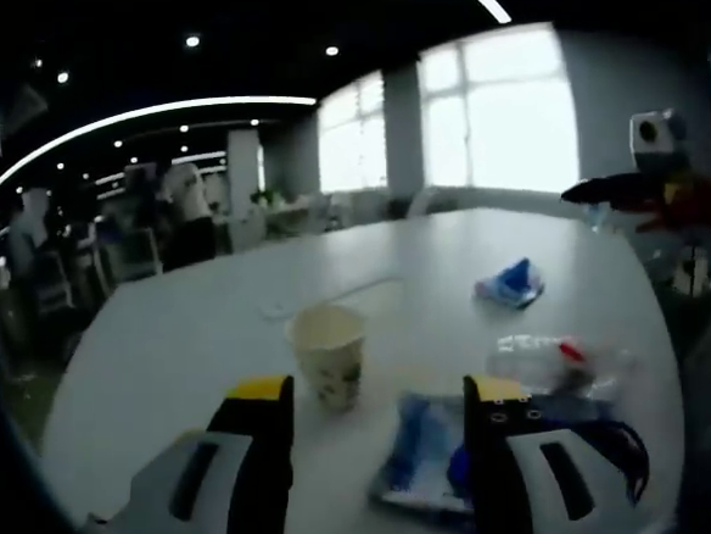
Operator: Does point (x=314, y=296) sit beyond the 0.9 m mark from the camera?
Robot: no
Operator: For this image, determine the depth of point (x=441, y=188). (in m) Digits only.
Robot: 2.69
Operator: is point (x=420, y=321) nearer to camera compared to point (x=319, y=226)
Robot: yes
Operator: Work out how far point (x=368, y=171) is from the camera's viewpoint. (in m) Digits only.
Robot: 3.58
